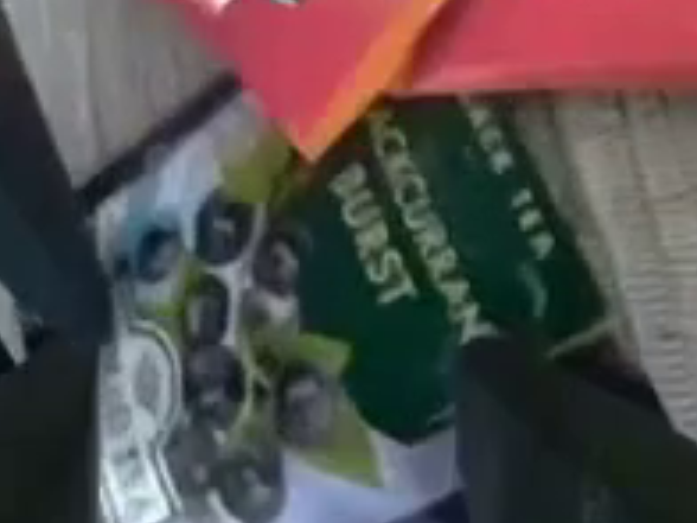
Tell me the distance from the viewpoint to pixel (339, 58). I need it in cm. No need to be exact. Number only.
13
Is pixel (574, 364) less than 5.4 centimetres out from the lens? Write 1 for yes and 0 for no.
0
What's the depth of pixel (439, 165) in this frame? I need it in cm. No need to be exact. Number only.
12
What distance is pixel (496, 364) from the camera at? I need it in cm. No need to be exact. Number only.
11
